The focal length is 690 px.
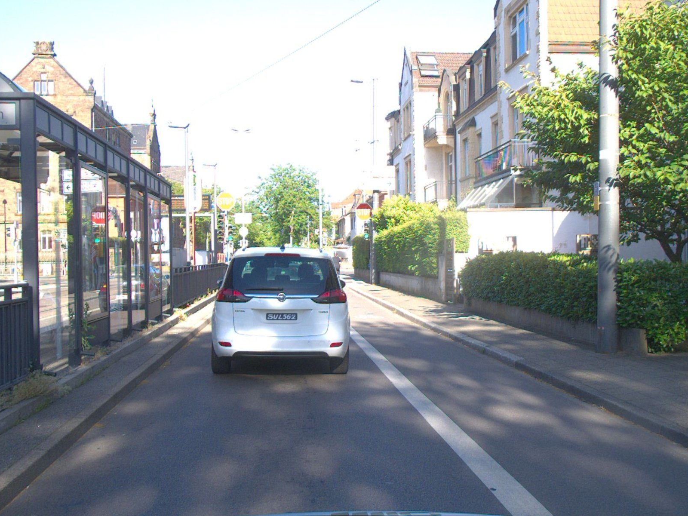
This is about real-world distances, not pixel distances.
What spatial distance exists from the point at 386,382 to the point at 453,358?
2477 millimetres

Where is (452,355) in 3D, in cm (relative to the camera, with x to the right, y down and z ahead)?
(171, 147, 1097)

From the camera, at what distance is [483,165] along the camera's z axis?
34032mm

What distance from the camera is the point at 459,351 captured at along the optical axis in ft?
38.0

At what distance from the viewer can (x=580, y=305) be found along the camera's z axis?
11.6 metres

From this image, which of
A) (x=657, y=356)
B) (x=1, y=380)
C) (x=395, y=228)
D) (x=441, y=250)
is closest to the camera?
(x=1, y=380)

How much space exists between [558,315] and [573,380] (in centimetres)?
444

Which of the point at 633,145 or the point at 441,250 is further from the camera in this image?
the point at 441,250

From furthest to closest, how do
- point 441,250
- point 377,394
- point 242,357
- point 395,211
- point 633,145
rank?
point 395,211
point 441,250
point 633,145
point 242,357
point 377,394

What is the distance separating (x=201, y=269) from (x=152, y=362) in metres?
10.9

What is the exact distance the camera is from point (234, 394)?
25.4 ft

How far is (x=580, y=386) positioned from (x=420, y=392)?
187 centimetres

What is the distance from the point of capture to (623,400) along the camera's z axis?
7.03 metres

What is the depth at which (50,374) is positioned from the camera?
656cm

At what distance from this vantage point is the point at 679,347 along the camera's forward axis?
9.95m

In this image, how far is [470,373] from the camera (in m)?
9.34

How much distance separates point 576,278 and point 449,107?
31.5 meters

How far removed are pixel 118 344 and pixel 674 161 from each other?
8223 mm

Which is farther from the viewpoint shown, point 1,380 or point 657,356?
point 657,356

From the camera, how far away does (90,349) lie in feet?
26.8

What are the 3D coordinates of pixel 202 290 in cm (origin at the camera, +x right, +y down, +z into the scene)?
(-412, 90, 2024)

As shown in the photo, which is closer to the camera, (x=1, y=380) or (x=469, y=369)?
(x=1, y=380)

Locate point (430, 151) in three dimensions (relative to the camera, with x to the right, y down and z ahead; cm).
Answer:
(532, -622, 4248)
